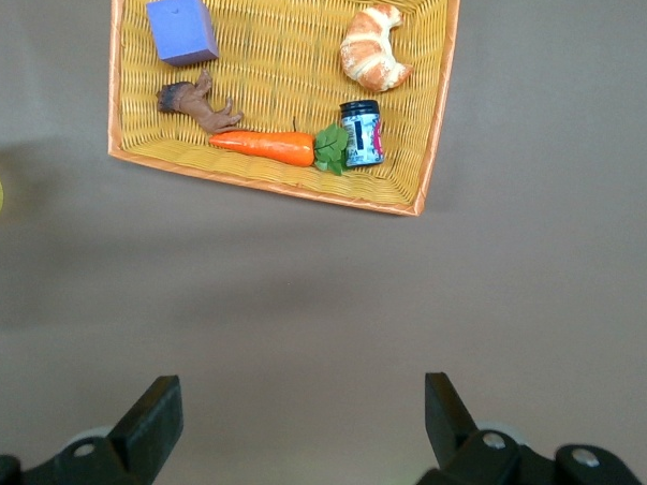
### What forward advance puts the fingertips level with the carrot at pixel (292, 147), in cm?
37.4 centimeters

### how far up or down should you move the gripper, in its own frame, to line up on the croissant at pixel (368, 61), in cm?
Up: 21.8 centimeters

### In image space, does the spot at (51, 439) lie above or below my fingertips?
Below

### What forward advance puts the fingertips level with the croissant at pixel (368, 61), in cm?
35.1 centimeters

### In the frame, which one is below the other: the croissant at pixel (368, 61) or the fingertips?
The fingertips

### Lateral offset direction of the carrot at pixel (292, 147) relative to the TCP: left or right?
Left

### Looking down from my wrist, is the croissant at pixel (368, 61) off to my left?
No

